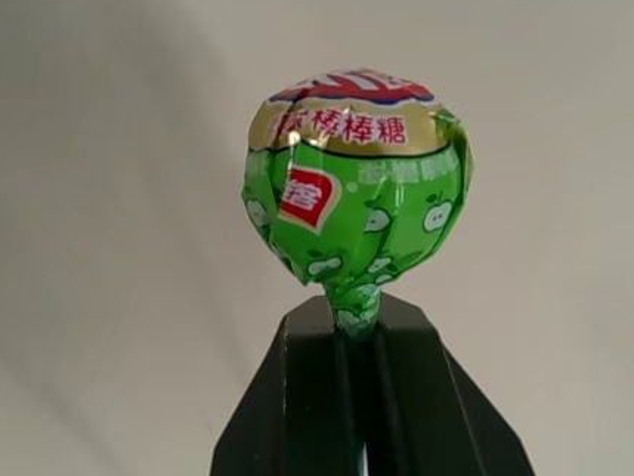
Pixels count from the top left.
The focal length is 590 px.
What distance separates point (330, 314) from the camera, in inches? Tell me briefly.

Close to 3.3 in.

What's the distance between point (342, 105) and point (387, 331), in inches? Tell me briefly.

1.2 in

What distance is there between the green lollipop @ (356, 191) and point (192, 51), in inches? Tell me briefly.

Just about 3.3 in.

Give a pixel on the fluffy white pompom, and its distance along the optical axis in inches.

This image doesn't seem to have a fluffy white pompom in it.

